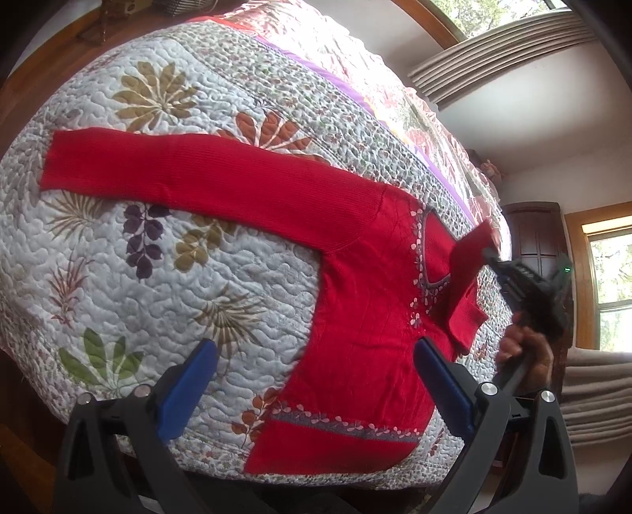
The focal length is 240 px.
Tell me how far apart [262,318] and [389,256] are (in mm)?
242

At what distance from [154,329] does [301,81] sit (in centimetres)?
45.5

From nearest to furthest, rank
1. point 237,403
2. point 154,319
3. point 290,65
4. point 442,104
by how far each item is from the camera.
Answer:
point 154,319
point 237,403
point 290,65
point 442,104

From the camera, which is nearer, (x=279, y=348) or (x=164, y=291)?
(x=164, y=291)

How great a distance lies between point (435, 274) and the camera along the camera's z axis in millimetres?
467

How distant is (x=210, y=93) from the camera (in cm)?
26.7

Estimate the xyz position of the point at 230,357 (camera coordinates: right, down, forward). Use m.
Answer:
(-0.106, 0.110, 0.273)

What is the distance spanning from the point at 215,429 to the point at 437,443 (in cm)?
59.1

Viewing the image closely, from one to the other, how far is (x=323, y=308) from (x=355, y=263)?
0.089 meters

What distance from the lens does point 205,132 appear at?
10.33 inches

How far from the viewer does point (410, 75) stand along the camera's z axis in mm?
1152

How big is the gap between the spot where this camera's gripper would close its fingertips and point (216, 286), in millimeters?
182

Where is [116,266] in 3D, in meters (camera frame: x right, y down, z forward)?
(-0.223, -0.003, 0.202)

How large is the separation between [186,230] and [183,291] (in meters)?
0.070

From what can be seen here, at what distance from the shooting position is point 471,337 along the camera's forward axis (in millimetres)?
532

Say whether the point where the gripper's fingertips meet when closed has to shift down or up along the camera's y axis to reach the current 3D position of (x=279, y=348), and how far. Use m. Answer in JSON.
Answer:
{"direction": "down", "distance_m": 0.070}

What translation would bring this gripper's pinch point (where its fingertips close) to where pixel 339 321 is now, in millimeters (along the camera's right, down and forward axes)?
(35, 42, 216)

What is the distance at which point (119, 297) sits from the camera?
20.6 cm

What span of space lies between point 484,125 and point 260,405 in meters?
2.142

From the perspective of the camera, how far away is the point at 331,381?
0.333 m

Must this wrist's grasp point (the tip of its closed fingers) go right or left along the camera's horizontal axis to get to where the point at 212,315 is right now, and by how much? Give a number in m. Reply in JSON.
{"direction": "left", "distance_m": 0.123}

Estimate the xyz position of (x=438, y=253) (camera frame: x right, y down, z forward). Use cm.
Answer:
(26.0, -3.3, 46.9)

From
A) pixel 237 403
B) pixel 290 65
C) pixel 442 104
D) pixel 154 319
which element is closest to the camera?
pixel 154 319

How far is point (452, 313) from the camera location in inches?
18.02

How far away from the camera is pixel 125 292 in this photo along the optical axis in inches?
8.26

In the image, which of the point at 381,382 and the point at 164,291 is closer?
the point at 164,291

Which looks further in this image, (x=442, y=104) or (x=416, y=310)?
(x=442, y=104)
